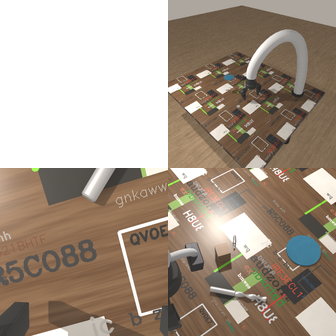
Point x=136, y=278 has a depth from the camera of 0.152 meters.
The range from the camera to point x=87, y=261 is 0.149 meters.
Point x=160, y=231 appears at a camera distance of 0.145 meters.
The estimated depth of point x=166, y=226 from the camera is 0.145 meters.
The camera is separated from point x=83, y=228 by 0.144 meters.
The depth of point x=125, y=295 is 0.154 meters.
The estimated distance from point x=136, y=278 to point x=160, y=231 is 0.044 meters.
